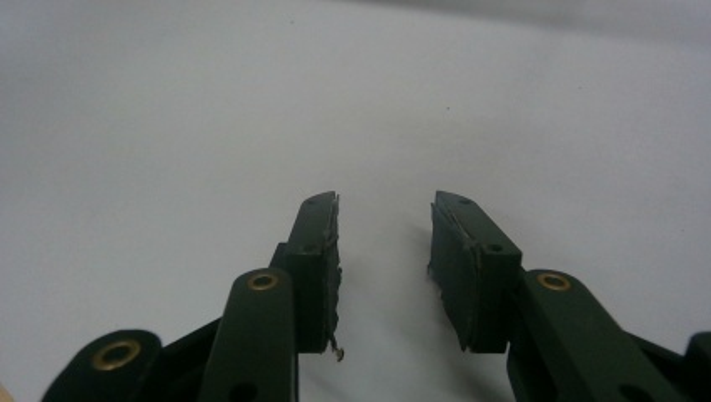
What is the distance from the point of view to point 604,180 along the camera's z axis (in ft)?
0.393

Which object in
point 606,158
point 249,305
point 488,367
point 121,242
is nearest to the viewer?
point 249,305

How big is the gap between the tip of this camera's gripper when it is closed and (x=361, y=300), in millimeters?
26

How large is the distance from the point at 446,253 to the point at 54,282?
151 millimetres

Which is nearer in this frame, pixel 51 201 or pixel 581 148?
pixel 581 148

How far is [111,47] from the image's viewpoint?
8.95 inches

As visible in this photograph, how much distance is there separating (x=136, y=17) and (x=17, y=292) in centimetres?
18.7

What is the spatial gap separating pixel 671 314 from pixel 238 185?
14.7 cm

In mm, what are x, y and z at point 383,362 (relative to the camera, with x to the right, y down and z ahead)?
(8, 47, 104)

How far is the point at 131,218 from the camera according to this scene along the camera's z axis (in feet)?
0.493

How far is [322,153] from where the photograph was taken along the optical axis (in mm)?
149

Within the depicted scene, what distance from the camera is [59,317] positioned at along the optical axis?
0.435 feet

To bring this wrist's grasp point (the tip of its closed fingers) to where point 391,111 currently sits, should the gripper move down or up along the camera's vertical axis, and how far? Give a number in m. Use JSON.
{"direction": "up", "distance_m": 0.044}

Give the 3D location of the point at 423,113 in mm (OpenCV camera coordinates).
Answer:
(28, -36, 149)

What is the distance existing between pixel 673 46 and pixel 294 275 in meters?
0.172

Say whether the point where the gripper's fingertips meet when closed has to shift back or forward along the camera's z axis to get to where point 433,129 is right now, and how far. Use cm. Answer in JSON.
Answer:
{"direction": "forward", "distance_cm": 3.2}

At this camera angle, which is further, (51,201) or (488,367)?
(51,201)

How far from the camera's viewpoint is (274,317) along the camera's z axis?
0.198ft

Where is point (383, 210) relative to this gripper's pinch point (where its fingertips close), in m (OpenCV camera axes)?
(0.001, -0.003, 0.018)

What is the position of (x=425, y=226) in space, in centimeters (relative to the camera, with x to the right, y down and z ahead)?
(2.4, 0.9, 12.4)

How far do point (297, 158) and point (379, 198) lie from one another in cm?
4.1

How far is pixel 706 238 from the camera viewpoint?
0.105 meters

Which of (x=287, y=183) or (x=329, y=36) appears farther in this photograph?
(x=329, y=36)

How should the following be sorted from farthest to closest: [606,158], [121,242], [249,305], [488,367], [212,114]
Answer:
[212,114] → [121,242] → [606,158] → [488,367] → [249,305]

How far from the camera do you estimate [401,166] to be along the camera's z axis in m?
0.138

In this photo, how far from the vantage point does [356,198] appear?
0.441ft
